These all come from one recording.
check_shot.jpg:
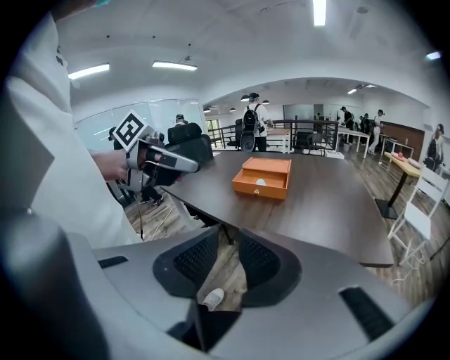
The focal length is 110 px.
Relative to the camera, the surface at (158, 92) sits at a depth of two thousand six hundred seven millimetres.
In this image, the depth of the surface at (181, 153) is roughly one thousand two millimetres.
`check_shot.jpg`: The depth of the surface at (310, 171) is five hundred fifty-three millimetres.
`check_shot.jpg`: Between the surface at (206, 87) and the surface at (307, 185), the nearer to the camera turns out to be the surface at (307, 185).
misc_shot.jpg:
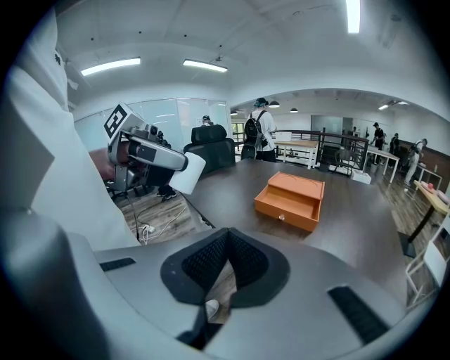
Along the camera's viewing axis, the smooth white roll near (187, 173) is one hundred fifty-seven millimetres out.
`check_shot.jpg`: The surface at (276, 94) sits three thousand eight hundred ninety-four millimetres from the camera.
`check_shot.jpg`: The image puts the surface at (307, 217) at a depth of three hundred eight millimetres.
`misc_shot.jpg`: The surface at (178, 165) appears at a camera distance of one hundred forty-eight millimetres.
